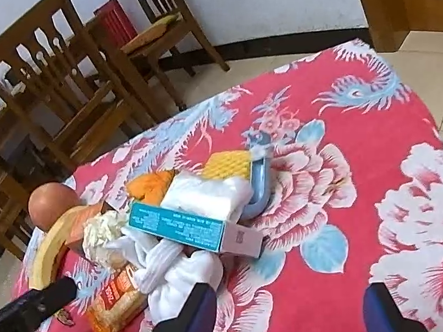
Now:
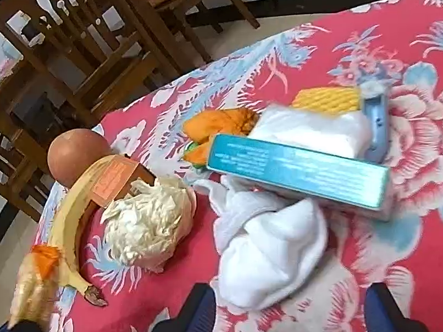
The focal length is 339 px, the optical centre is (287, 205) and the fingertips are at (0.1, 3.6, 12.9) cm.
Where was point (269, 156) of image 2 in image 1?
[160, 218]
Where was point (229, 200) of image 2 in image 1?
[153, 247]
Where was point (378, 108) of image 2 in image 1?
[262, 168]
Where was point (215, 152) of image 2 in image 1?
[132, 215]
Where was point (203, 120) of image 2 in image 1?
[139, 181]
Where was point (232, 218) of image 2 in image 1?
[152, 261]
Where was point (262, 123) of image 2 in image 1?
[171, 189]
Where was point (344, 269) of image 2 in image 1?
[228, 293]
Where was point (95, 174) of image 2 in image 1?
[66, 221]
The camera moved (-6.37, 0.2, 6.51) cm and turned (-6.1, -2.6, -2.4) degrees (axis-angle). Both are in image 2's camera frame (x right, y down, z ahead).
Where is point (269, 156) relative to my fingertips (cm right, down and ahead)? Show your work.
In image 1: (160, 218)
Lens distortion: too large to triangulate
Depth by eye: about 15.8 cm
Right of the camera = (x - centre x) * depth / focal length = (269 - 287) * 15.8 / 339 = -0.8 cm
Down from the camera = (y - centre y) * depth / focal length = (156 - 205) * 15.8 / 339 = -2.3 cm
From the fingertips = (right, down, depth) - fingertips = (-0.8, -2.3, 15.8) - (0.1, 3.6, 12.9) = (-0.9, -5.9, 2.9) cm
Between the fingers? no
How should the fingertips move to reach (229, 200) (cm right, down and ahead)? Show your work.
In image 1: (153, 247)
Lens distortion: too large to triangulate
Depth by eye: about 17.4 cm
Right of the camera = (x - centre x) * depth / focal length = (229 - 287) * 17.4 / 339 = -3.0 cm
Down from the camera = (y - centre y) * depth / focal length = (200 - 205) * 17.4 / 339 = -0.3 cm
From the fingertips = (right, down, depth) - fingertips = (-3.0, -0.3, 17.4) - (0.1, 3.6, 12.9) = (-3.1, -3.9, 4.5) cm
Between the fingers? no
